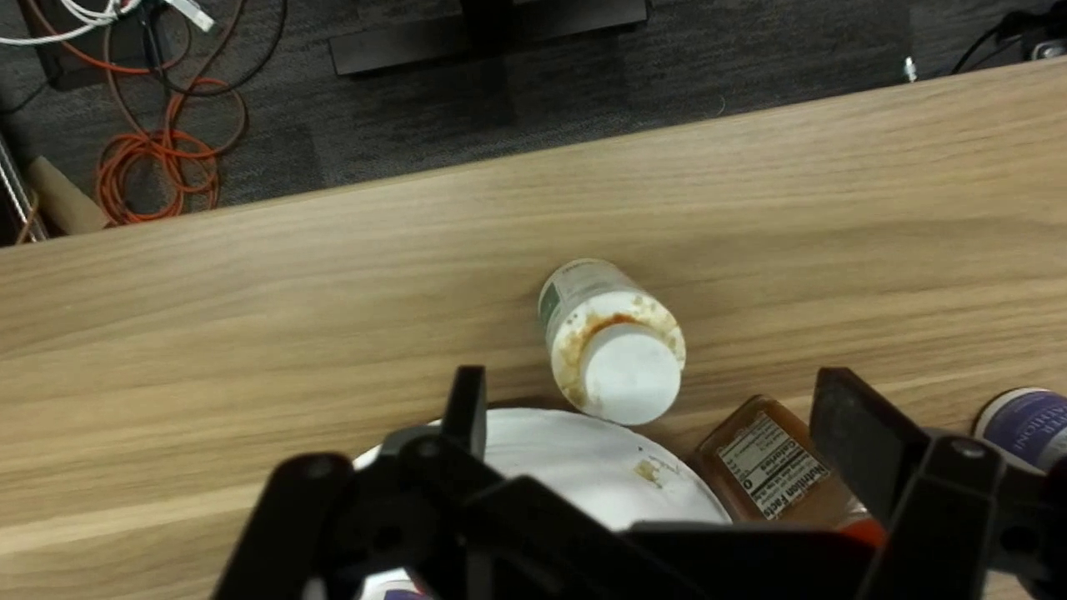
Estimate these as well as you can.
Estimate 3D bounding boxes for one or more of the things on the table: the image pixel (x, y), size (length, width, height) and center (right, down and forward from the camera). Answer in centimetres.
white bottle: [618, 354]; [4.0, 3.6, 9.6]; [2.3, 0.7, 21.3] cm

